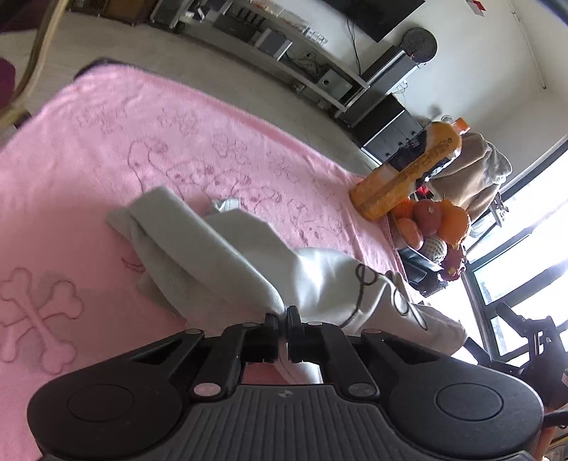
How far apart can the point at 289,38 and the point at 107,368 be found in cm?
233.3

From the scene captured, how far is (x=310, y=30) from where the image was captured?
1.55 meters

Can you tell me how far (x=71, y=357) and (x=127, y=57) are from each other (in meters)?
1.56

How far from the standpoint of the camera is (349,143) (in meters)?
2.15

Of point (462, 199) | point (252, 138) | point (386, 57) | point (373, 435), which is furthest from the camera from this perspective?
point (386, 57)

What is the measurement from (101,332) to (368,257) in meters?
0.42

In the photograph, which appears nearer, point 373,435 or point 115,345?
point 373,435

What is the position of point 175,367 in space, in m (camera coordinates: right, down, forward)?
(-0.032, 0.033, 0.067)

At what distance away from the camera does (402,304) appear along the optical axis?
11.42 inches

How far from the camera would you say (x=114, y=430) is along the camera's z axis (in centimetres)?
3.9

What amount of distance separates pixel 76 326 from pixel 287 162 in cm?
40.9

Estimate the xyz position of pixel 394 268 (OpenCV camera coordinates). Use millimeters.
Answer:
(219, 35, 505)

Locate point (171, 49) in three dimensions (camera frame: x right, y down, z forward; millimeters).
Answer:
(-751, -1336, 1239)

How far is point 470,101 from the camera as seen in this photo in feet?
6.71

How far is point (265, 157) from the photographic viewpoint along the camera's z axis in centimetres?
42.0

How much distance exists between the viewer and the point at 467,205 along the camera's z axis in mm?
1559

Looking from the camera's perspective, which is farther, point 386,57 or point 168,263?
point 386,57

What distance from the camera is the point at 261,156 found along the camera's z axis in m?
0.41

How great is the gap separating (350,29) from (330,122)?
3.005 feet

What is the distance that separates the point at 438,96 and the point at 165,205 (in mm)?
2962

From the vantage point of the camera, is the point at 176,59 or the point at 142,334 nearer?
the point at 142,334

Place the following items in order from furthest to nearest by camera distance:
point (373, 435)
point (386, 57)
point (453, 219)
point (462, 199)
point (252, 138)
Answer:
1. point (386, 57)
2. point (462, 199)
3. point (453, 219)
4. point (252, 138)
5. point (373, 435)

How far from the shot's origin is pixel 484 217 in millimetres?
2217
